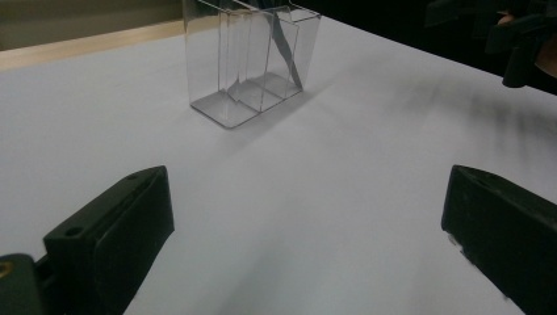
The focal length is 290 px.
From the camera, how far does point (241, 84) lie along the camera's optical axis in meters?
0.238

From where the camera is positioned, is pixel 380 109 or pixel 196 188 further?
pixel 380 109

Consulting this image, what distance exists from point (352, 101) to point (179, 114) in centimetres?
19.7

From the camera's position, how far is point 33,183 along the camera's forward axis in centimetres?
18.7

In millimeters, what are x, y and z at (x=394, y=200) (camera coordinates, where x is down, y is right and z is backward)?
(34, 92, -227)

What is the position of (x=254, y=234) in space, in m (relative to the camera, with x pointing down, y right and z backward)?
(0.050, -0.016, -0.185)

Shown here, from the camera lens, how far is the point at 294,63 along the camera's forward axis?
288 millimetres

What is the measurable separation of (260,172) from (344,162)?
0.077 metres

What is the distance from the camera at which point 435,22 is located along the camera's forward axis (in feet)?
1.066

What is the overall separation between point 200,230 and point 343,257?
9.3cm

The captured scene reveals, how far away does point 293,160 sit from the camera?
243 mm

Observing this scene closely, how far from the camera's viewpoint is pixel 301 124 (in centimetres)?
28.7

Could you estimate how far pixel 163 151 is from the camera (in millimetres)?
228

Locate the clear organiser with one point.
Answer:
(251, 62)

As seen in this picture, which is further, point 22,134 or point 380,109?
point 380,109

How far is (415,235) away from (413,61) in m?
0.374

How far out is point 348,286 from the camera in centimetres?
16.8

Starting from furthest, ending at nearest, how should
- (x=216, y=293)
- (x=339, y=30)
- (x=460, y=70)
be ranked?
(x=339, y=30)
(x=460, y=70)
(x=216, y=293)
